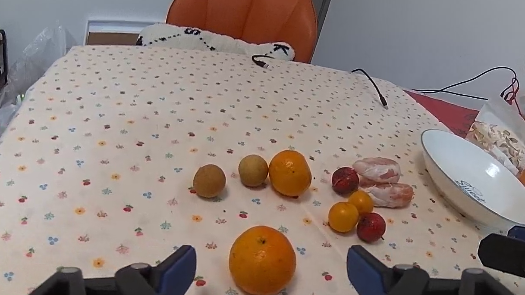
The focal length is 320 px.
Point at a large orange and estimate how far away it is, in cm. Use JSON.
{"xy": [261, 255], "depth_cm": 18.2}
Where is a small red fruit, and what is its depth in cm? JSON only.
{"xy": [371, 224], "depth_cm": 25.2}
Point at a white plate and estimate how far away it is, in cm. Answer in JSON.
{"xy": [474, 181], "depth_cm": 41.3}
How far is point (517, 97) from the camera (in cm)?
80.5
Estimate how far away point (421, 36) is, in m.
1.18
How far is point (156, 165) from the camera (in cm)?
26.9
